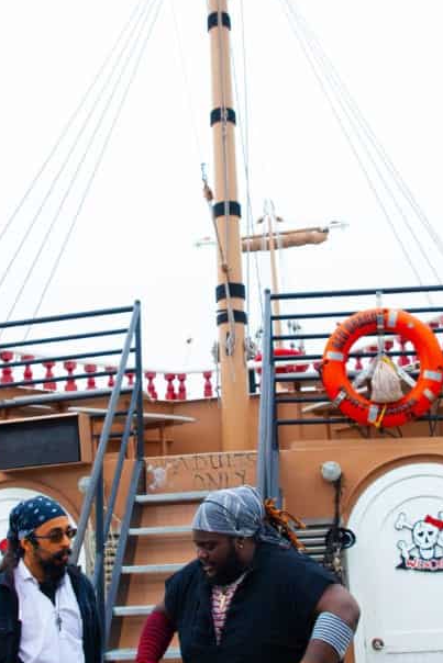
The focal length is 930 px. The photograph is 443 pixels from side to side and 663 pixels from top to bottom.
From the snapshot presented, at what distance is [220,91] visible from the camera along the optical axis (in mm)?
9418

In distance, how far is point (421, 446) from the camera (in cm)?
692

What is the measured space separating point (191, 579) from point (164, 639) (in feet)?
1.01

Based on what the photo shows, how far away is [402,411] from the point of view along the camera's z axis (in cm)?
725

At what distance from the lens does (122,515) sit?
21.8 ft

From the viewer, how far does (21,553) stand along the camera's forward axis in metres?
3.26

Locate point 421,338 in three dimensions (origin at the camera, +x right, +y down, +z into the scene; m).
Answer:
(1.58, 0.06, 7.37)

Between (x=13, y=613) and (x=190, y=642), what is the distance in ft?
2.16

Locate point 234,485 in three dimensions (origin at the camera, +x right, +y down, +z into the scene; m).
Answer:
(0.09, 1.09, 6.56)

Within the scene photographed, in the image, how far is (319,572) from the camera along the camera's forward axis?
9.44ft

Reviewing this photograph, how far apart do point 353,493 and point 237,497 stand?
407 cm

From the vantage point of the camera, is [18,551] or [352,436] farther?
[352,436]

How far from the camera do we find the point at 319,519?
676cm

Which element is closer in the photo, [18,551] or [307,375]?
[18,551]

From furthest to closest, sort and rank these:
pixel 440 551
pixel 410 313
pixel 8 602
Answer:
pixel 410 313, pixel 440 551, pixel 8 602

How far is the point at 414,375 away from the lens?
9225 mm

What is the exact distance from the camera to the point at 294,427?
32.9 ft

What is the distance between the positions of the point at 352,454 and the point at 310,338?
115cm

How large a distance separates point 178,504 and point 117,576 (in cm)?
99

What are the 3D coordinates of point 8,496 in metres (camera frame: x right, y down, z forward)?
(-1.69, 1.31, 7.32)

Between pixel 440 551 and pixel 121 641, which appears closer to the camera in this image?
pixel 121 641

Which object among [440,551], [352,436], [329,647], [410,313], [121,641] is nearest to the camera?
[329,647]

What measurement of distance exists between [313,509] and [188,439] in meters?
3.55
